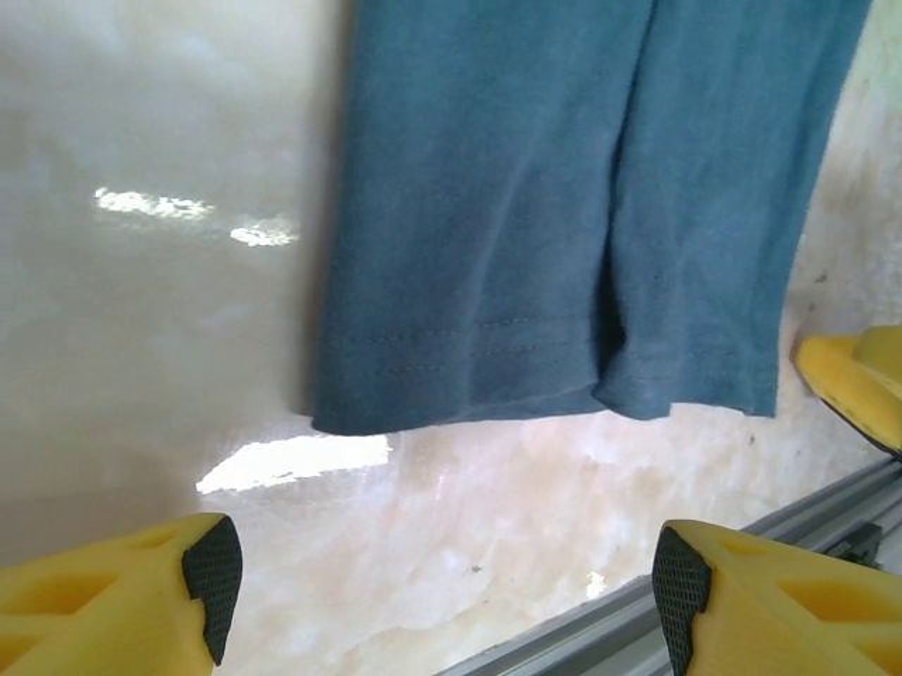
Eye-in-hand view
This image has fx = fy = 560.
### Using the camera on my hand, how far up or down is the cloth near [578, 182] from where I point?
up by 4.6 centimetres

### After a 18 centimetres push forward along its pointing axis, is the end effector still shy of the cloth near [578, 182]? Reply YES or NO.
NO

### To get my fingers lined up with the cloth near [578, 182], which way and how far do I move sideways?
right by 3.4 centimetres

